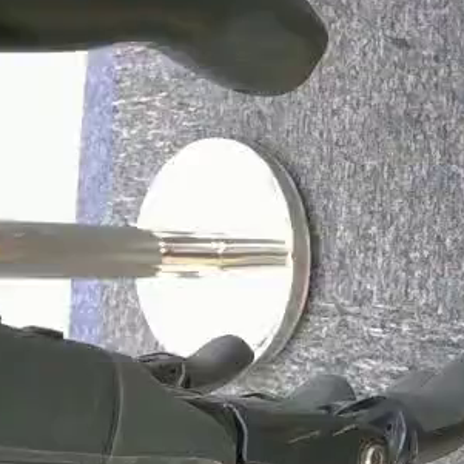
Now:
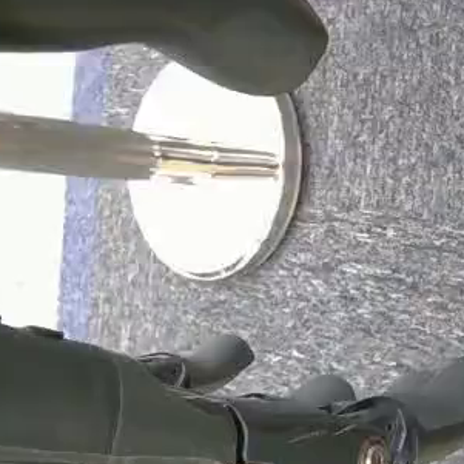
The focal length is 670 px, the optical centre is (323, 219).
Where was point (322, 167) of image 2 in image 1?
[333, 259]
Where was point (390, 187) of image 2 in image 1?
[403, 281]
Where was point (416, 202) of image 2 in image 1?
[431, 297]
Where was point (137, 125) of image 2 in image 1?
[142, 222]
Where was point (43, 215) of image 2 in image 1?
[49, 304]
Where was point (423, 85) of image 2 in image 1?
[432, 177]
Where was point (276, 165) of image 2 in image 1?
[286, 254]
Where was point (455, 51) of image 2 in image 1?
out of view
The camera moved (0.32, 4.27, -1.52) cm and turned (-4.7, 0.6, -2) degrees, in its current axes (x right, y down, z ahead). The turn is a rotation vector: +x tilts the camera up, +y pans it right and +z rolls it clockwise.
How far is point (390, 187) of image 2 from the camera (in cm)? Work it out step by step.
Match in image 1: (403, 281)
Lens distortion: small
Corrected for the turn = (403, 281) rotated by (4.7, -0.6, 2) degrees = (394, 228)
Parallax in y = 228 - 187 = 41 px
Pixels from centre = 228 - 219 = 9 px
Depth = (focal length × move down - pixels from centre × move ahead) / parallax = (670 × 4.27 - 9 × (-1.52)) / 41 = (2860.9 - (-13.68)) / 41 = 2874.58 / 41 = 70.1 cm
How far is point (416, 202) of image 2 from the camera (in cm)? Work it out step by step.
Match in image 1: (431, 297)
Lens distortion: small
Corrected for the turn = (431, 297) rotated by (4.7, -0.6, 2) degrees = (421, 245)
Parallax in y = 245 - 202 = 43 px
Pixels from centre = 245 - 219 = 26 px
Depth = (focal length × move down - pixels from centre × move ahead) / parallax = (670 × 4.27 - 26 × (-1.52)) / 43 = (2860.9 - (-39.52)) / 43 = 2900.42 / 43 = 67.5 cm
